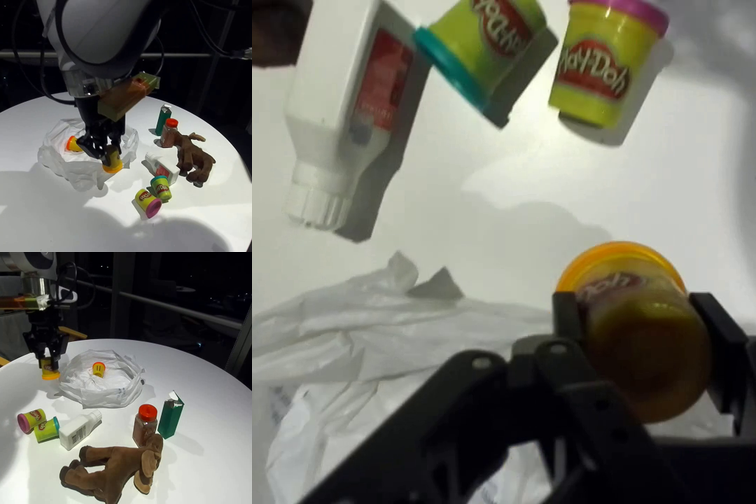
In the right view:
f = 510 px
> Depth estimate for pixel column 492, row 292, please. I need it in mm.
302 mm
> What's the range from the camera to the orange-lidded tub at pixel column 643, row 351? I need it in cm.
14.5 cm
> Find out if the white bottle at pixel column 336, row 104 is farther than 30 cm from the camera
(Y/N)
N
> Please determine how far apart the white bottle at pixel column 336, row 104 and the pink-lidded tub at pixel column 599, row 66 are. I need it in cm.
12.5 cm
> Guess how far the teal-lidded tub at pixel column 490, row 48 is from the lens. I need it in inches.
9.8 in
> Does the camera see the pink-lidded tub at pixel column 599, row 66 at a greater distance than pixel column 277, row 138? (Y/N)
N
